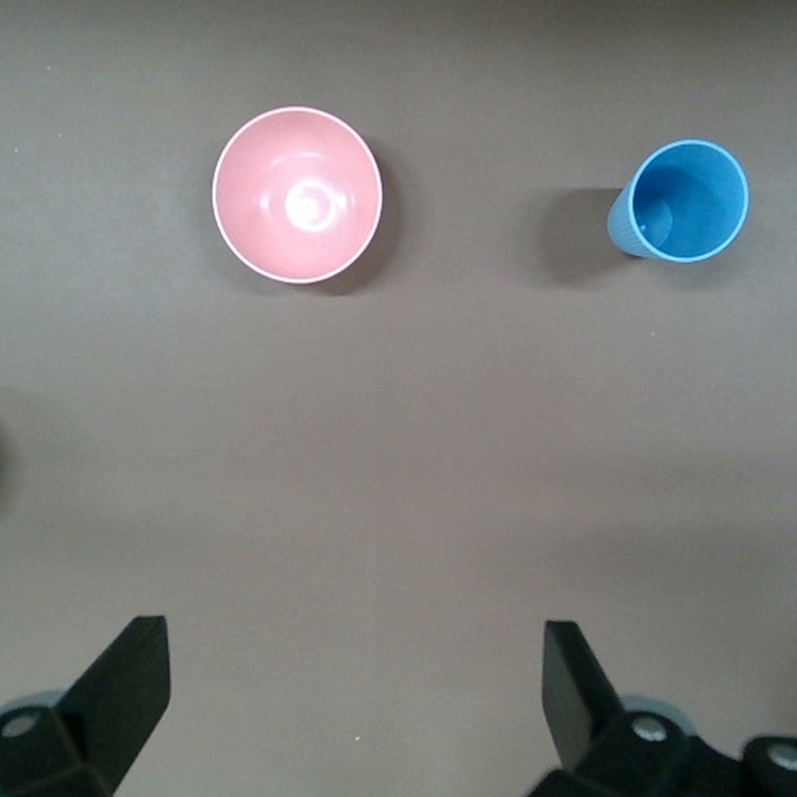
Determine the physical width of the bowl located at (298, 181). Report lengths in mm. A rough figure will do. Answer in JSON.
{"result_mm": 135}
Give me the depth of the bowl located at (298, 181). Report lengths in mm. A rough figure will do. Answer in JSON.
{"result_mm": 542}
